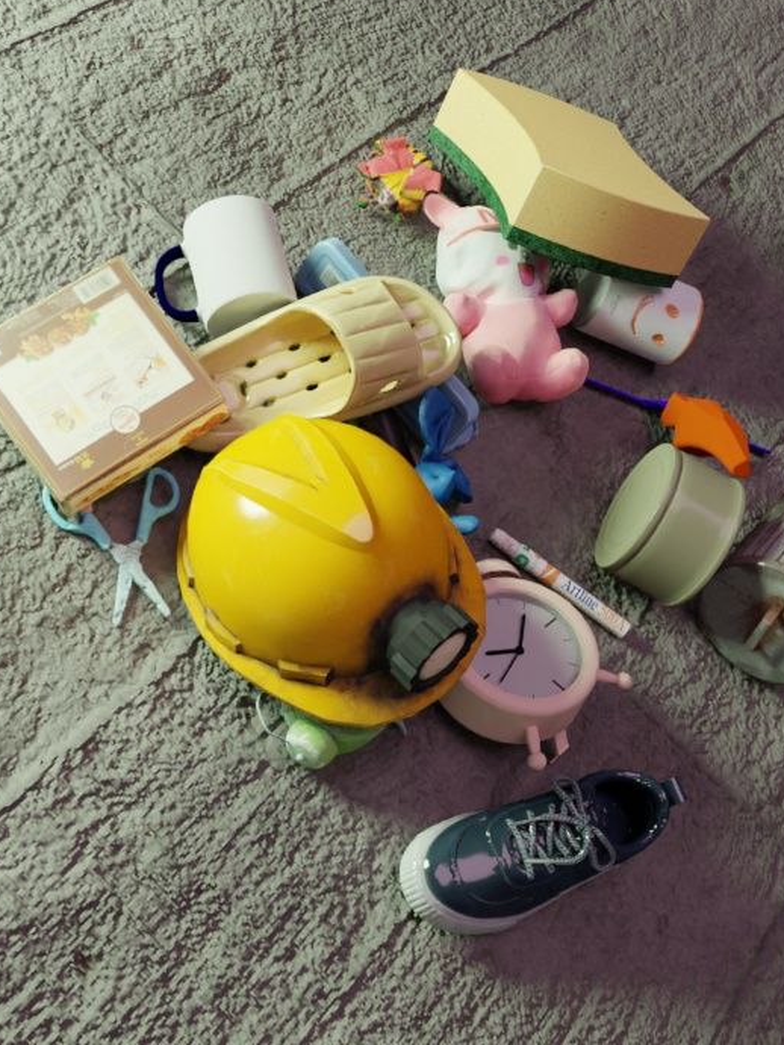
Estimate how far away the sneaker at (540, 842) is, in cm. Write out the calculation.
Opposite edges: (402, 896), (683, 797)
Actual size across the line of sight ≈ 22.2 cm
Size in the image = sqrt((683 - 402)^2 + (896 - 797)^2) = 298 px
Focal length ≈ 1390 px
Depth = focal length * actual size / size in the image = 1390 * 22.2 / 298 = 103.6 cm
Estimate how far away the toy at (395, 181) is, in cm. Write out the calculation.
Opposite edges: (361, 174), (442, 174)
Actual size across the line of sight ≈ 7.8 cm
Size in the image = 442 - 361 = 81 px
Depth = focal length * actual size / size in the image = 1390 * 7.8 / 81 = 133.9 cm
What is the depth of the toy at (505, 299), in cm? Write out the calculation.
Opposite edges: (442, 192), (514, 402)
Actual size across the line of sight ≈ 20.5 cm
Size in the image = sqrt((514 - 442)^2 + (402 - 192)^2) = 222 px
Depth = focal length * actual size / size in the image = 1390 * 20.5 / 222 = 128.4 cm
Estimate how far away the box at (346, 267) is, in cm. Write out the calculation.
Opposite edges: (308, 253), (467, 442)
Actual size across the line of sight ≈ 21.8 cm
Size in the image = sqrt((467 - 308)^2 + (442 - 253)^2) = 247 px
Depth = focal length * actual size / size in the image = 1390 * 21.8 / 247 = 122.7 cm
